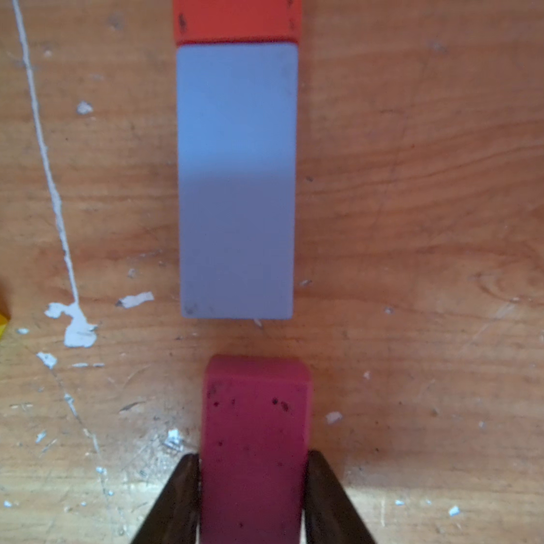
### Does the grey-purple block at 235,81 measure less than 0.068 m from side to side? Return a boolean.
true

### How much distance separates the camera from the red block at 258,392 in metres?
about 0.086 m

